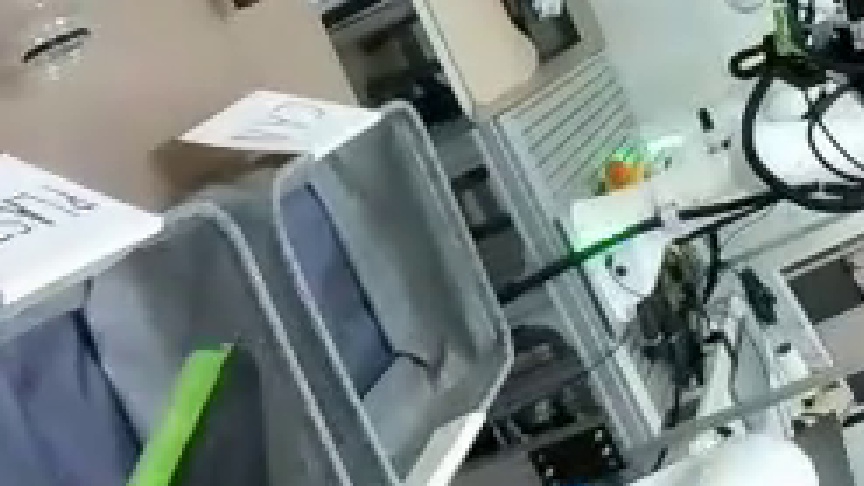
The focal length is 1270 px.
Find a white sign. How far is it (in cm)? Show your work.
Location: (274, 124)
Edges: (209, 119), (366, 128)
Size in the image = sqrt((366 - 209)**2 + (128 - 119)**2) = 157 px
Actual size ~ 10.5 cm
Distance from the camera = focal length * actual size / size in the image = 1270 * 10.5 / 157 = 84.9 cm
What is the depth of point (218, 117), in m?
0.834
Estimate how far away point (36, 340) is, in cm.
60.9
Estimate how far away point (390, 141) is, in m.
0.960
